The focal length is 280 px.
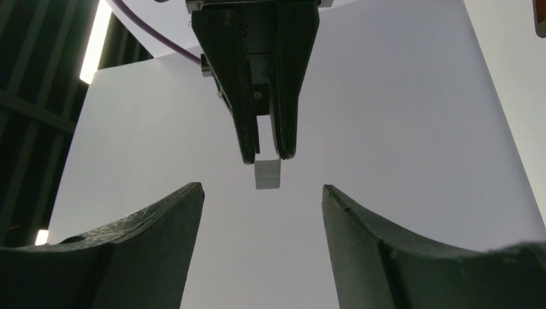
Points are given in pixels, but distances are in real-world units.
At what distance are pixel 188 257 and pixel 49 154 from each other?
2053 mm

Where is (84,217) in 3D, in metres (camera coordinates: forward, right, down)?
(0.809, -0.550, 0.176)

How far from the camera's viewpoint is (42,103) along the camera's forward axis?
5.439ft

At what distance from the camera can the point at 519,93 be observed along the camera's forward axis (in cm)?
51.1

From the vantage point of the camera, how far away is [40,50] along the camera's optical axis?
166.7cm

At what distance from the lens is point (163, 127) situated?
32.74 inches

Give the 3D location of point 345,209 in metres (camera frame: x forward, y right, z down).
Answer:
(0.104, 0.028, 0.019)

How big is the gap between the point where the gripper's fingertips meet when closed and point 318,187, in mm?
511

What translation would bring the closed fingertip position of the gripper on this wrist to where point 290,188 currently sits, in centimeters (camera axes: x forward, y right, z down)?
(51.3, 4.9, 5.6)

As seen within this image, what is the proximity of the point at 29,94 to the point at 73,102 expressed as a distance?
259mm

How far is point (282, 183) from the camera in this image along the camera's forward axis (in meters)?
0.672

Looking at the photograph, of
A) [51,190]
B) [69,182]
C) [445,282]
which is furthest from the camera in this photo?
[51,190]

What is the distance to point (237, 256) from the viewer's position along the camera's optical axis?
648mm

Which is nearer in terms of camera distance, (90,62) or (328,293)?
(328,293)

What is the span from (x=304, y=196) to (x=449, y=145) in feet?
1.090

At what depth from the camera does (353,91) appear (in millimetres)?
694

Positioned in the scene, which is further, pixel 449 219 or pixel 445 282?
pixel 449 219

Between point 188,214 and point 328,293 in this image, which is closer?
point 188,214

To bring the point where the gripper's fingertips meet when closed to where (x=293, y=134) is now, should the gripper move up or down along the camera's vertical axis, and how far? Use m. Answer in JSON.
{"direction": "up", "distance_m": 0.028}

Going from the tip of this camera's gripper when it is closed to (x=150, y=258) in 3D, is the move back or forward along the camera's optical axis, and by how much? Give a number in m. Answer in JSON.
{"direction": "back", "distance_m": 0.064}

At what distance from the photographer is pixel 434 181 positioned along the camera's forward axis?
1.905ft

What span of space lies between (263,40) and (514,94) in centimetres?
59.2

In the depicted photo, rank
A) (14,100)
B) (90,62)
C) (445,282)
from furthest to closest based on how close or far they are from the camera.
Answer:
1. (90,62)
2. (14,100)
3. (445,282)

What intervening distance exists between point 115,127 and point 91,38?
1583 millimetres

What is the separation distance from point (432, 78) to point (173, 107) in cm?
70.4

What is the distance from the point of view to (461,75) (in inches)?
24.88

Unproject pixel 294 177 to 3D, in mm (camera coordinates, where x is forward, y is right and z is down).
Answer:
(667, 55, 48)
